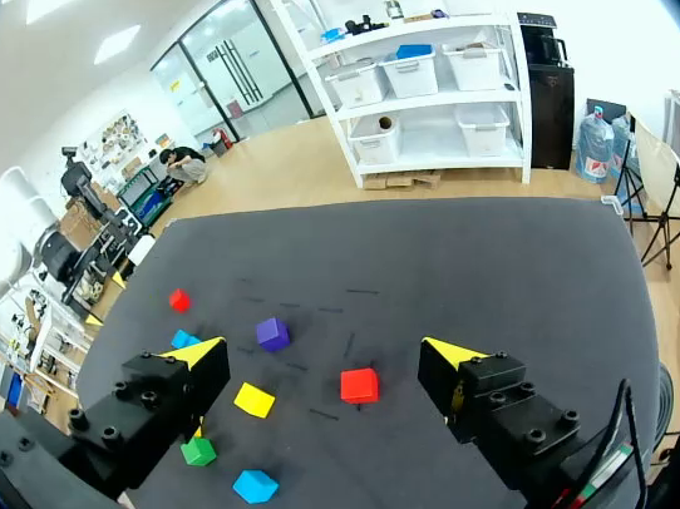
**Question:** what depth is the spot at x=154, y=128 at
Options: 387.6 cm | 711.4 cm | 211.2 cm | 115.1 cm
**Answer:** 387.6 cm

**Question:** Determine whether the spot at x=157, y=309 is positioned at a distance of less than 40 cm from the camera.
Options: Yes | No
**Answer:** No

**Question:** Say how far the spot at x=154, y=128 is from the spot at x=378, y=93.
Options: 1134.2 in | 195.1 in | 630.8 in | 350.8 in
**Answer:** 195.1 in

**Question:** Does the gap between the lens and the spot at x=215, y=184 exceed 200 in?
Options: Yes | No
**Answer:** No

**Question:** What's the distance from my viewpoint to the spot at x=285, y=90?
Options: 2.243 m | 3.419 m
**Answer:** 3.419 m

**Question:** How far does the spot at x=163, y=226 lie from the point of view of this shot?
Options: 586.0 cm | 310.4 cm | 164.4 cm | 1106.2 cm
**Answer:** 310.4 cm

